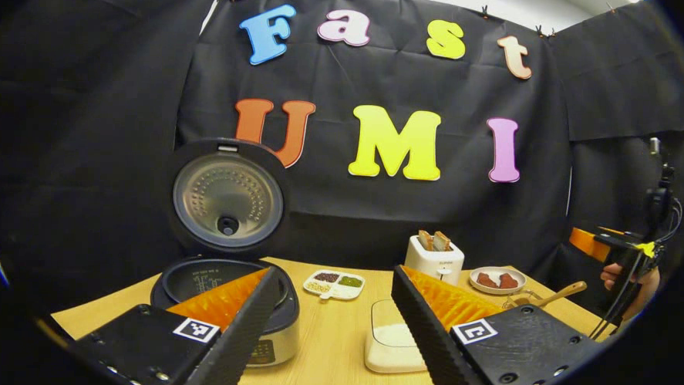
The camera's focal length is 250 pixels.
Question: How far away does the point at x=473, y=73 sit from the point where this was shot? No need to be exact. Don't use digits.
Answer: seventy-eight centimetres

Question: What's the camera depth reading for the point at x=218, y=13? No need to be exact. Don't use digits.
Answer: eighty centimetres

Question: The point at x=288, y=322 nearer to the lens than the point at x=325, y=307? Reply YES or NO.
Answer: YES

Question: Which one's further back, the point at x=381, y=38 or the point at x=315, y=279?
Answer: the point at x=381, y=38

